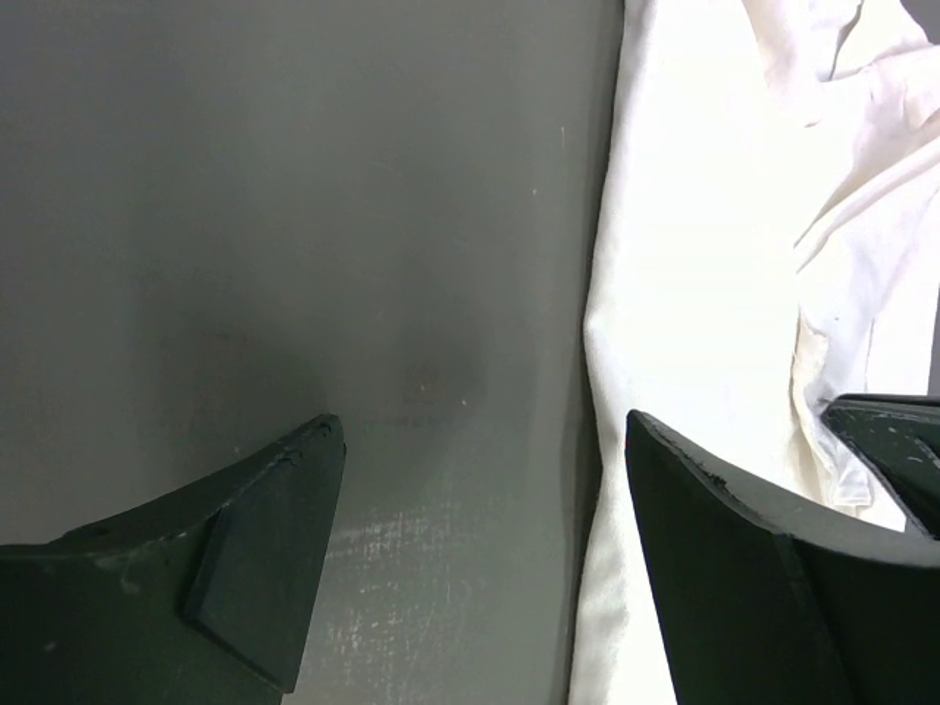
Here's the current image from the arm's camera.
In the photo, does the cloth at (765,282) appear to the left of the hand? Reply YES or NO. NO
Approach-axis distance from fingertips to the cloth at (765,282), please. Roughly 3.4in
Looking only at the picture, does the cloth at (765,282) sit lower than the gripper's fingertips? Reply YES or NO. NO
